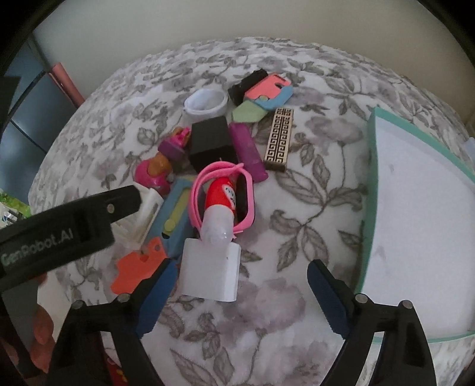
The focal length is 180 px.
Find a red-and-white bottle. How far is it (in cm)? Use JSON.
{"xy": [221, 196], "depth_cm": 12.5}
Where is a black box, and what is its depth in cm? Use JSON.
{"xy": [212, 142], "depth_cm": 15.6}
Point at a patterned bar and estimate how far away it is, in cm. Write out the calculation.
Position in the image: (279, 139)
Edge pixels: (268, 138), (290, 141)
Span in the image = sqrt((290 - 268)^2 + (141 - 138)^2) = 22 px
Actual span ≈ 2.1 cm
Distance = focal length * actual span / span in the image = 180 * 2.1 / 22 = 17.2 cm
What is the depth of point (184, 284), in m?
0.12
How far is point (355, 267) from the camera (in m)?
0.12
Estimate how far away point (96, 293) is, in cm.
14.8
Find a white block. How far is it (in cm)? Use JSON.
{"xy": [211, 273], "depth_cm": 11.8}
